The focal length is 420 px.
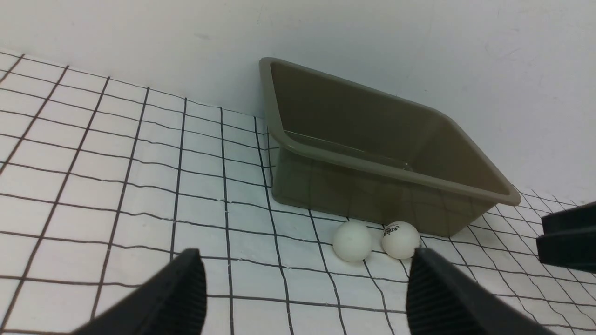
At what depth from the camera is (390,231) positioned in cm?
45.5

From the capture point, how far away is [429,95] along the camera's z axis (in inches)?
25.73

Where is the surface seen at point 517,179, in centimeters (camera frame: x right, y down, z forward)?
(41.2, 1.2, 80.1)

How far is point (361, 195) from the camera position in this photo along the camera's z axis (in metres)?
0.462

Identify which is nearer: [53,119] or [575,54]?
[53,119]

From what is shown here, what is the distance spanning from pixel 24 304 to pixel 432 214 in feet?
1.337

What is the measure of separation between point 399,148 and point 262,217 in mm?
318

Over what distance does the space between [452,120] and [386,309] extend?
0.356m

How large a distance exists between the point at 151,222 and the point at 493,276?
1.348ft

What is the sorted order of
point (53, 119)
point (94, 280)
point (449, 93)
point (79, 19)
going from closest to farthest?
point (94, 280), point (53, 119), point (79, 19), point (449, 93)

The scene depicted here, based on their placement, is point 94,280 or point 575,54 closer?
point 94,280

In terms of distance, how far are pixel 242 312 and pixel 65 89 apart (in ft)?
1.136

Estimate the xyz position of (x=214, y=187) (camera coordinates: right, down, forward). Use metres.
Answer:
(-0.091, 0.016, 0.448)

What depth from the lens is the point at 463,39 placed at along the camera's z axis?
0.603 metres

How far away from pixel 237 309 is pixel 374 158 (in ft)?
1.275

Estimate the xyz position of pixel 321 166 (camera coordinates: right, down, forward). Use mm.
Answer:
(22, -7, 421)

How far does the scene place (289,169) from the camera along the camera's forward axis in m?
0.424

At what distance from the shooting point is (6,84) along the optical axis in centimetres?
45.5

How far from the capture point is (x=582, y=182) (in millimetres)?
833

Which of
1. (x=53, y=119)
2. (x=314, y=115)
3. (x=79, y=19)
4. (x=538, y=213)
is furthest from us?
(x=538, y=213)

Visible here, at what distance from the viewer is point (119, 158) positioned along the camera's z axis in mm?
427

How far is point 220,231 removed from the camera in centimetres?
39.6

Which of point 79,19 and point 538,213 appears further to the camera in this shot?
point 538,213
